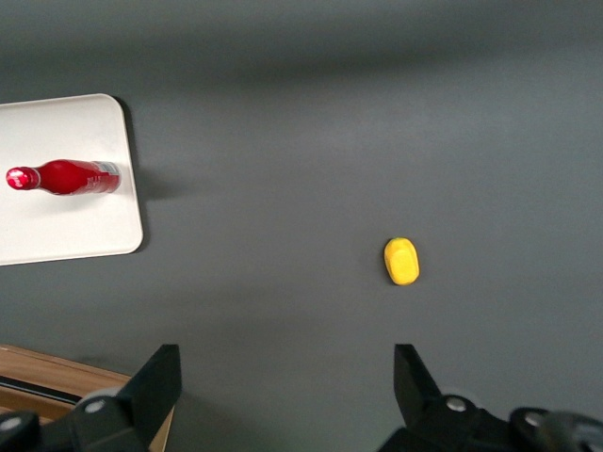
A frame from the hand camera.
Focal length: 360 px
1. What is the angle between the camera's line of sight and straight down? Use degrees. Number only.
8
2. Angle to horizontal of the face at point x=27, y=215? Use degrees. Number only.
0
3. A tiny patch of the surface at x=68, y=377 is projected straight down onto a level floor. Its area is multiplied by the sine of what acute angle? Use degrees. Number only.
1
